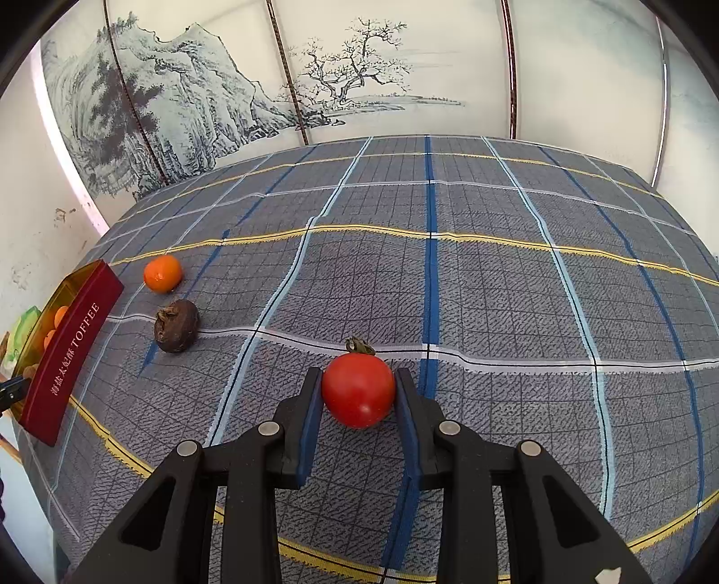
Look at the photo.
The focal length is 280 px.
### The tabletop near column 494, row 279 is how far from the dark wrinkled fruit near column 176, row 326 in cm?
22.2

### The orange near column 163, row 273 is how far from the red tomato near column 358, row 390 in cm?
22.1

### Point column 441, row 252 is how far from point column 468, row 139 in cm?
33.6

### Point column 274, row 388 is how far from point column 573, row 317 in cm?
18.6

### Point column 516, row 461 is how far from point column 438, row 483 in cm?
2.3

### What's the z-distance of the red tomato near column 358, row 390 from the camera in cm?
10.3

